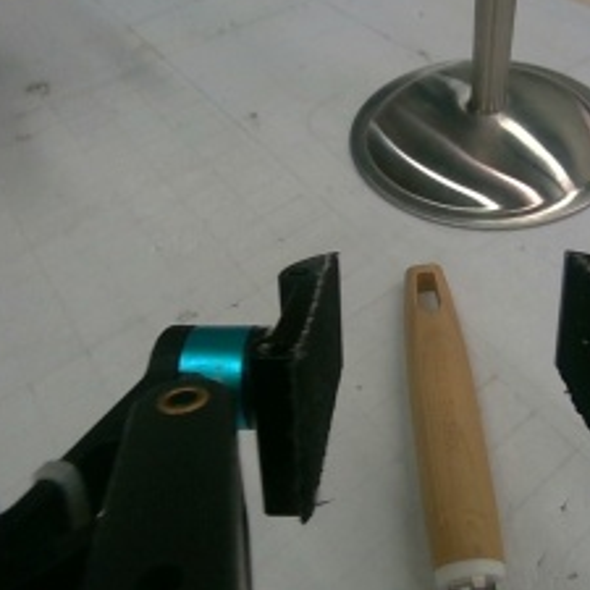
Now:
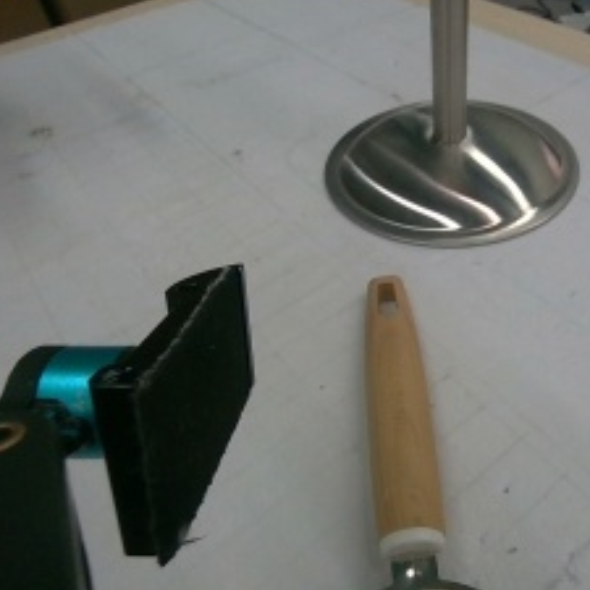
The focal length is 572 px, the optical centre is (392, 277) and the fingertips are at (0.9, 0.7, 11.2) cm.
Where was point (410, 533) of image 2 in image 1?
[470, 565]
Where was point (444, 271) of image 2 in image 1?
[486, 257]
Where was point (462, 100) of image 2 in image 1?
[505, 65]
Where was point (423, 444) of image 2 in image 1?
[478, 461]
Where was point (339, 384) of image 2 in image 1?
[378, 383]
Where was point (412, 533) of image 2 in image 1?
[472, 564]
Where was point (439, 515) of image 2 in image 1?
[497, 540]
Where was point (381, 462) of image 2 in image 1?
[434, 482]
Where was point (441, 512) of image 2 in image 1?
[499, 535]
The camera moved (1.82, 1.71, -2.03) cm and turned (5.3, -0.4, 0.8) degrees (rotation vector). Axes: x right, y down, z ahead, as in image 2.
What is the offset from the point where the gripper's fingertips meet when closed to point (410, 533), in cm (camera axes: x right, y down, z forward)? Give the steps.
Same point in image 1: (470, 565)
Lens distortion: small
Without the rotation = (470, 565) rotated by (-5.3, 0.4, -0.8) degrees = (483, 634)
Shift in y = 634 - 533 = 101 px
Pixels from centre = 634 - 277 = 357 px
Depth = (focal length × move down - pixels from centre × move ahead) / shift = (572 × 1.71 - 357 × (-2.03)) / 101 = (978.12 - (-724.71)) / 101 = 1702.83 / 101 = 16.9 cm
Right of the camera = (x - centre x) × depth / focal length = (410 - 392) × 16.9 / 572 = 0.5 cm
Down from the camera = (y - centre y) × depth / focal length = (533 - 277) × 16.9 / 572 = 7.6 cm
From the fingertips = (right, down, depth) - fingertips = (0.5, 7.6, 16.9) - (0.9, 0.7, 11.2) = (-0.4, 6.9, 5.7) cm
Between the fingers? no
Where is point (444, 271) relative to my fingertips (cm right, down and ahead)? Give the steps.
Same point in image 1: (486, 257)
Lens distortion: small
Without the rotation = (486, 257) rotated by (-5.3, 0.4, -0.8) degrees = (490, 309)
Shift in x = 490 - 444 = 46 px
Pixels from centre = 490 - 392 = 98 px
Depth = (focal length × move right - pixels from centre × move ahead) / shift = (572 × 1.82 - 98 × (-2.03)) / 46 = (1041.04 - (-198.94)) / 46 = 1239.98 / 46 = 27.0 cm
Right of the camera = (x - centre x) × depth / focal length = (444 - 392) × 27.0 / 572 = 2.5 cm
Down from the camera = (y - centre y) × depth / focal length = (271 - 277) × 27.0 / 572 = -0.3 cm
From the fingertips = (right, down, depth) - fingertips = (2.5, -0.3, 27.0) - (0.9, 0.7, 11.2) = (1.6, -1.0, 15.8) cm
Between the fingers? no
